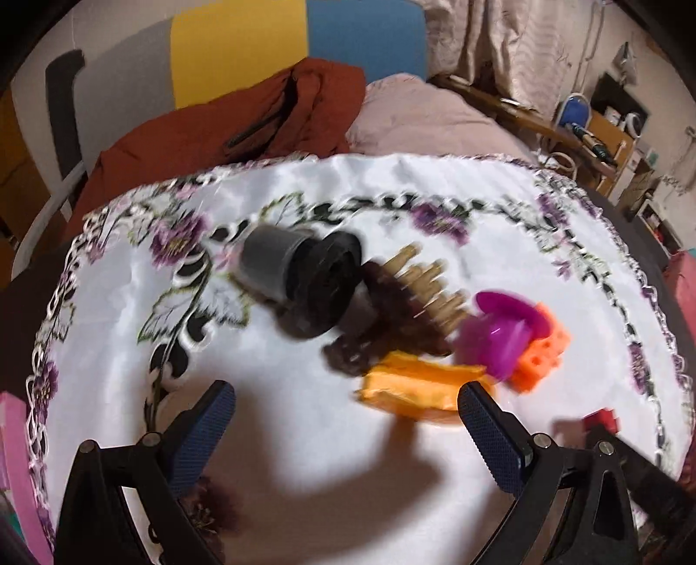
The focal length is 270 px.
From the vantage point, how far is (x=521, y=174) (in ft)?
1.012

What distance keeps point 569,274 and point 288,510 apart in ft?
1.007

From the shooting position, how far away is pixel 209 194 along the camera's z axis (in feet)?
0.747

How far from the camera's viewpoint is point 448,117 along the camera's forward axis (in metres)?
0.383

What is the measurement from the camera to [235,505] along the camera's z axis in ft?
0.317

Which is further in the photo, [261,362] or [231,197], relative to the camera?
[231,197]

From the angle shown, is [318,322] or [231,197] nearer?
[318,322]

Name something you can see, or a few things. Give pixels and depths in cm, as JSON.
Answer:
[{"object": "orange block", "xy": [543, 352], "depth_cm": 13.4}, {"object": "purple cup", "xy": [500, 330], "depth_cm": 13.1}, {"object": "brush", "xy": [417, 300], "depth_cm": 10.7}, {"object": "rust-red jacket", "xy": [226, 130], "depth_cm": 38.5}, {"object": "pink cushion", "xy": [426, 113], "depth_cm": 39.0}]

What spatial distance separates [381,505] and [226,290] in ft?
0.516

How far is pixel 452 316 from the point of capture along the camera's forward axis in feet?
0.389

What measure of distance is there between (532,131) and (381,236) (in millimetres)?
852

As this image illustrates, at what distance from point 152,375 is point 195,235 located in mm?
120

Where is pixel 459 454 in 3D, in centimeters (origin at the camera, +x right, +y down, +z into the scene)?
(6.2, 8.2, 11.9)

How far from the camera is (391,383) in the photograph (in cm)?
12.2

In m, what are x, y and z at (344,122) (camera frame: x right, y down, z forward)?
(-0.002, -0.327, 0.403)

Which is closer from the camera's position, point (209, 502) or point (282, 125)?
point (209, 502)

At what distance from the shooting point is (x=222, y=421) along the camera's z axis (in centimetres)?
8.9

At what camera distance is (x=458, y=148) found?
0.366 metres
